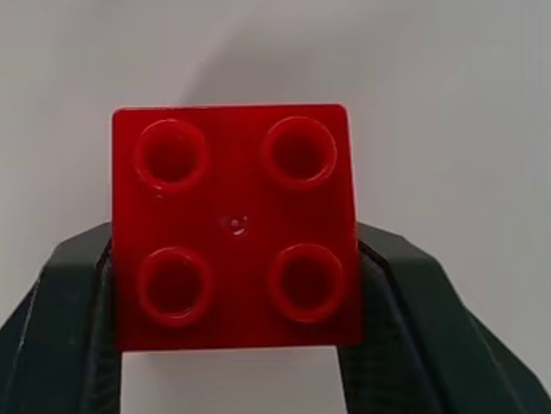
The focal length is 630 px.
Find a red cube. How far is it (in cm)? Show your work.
Location: (233, 218)
Endpoints: (113, 230), (355, 223)
Apparent span = √((355 - 113)² + (230 - 223)²) = 242 px
True span ≈ 3.1 cm
Distance = focal length × true span / apparent span = 630 × 3.1 / 242 = 8.1 cm
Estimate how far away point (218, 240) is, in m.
0.08
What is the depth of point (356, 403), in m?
0.09
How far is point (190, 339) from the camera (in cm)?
7.8
